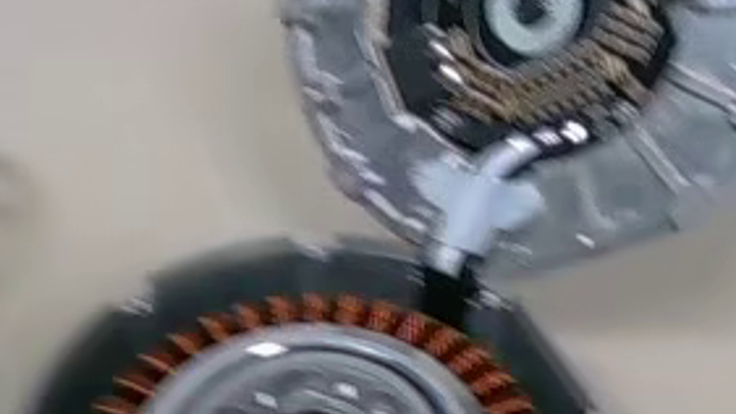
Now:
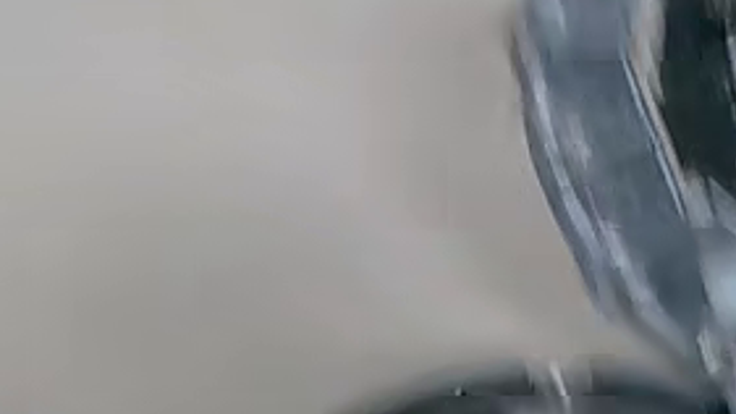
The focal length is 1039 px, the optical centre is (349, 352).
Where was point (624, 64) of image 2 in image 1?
[358, 26]
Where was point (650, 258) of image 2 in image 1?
[377, 153]
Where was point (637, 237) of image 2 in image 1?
[368, 144]
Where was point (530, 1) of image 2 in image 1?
out of view
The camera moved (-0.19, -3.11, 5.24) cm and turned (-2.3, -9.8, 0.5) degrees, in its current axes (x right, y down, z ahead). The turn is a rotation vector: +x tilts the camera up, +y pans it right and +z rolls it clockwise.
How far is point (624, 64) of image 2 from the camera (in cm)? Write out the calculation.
Same point in image 1: (358, 26)
Lens distortion: small
Without the rotation = (358, 26) rotated by (2.3, 9.8, -0.5) degrees = (536, -27)
Disparity in y = -27 - 64 = -91 px
Pixels from centre = -27 - 352 = -379 px
Depth = (focal length × move down - pixels from centre × move ahead) / disparity = (1039 × (-3.11) - (-379) × 5.24) / (-91) = (-3231.29 - (-1985.96)) / (-91) = -1245.33 / (-91) = 13.7 cm
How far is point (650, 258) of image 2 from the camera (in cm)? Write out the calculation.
Same point in image 1: (377, 153)
Lens distortion: small
Without the rotation = (377, 153) rotated by (2.3, 9.8, -0.5) degrees = (557, 104)
Disparity in y = 104 - 258 = -154 px
Pixels from centre = 104 - 352 = -248 px
Depth = (focal length × move down - pixels from centre × move ahead) / disparity = (1039 × (-3.11) - (-248) × 5.24) / (-154) = (-3231.29 - (-1299.52)) / (-154) = -1931.77 / (-154) = 12.5 cm
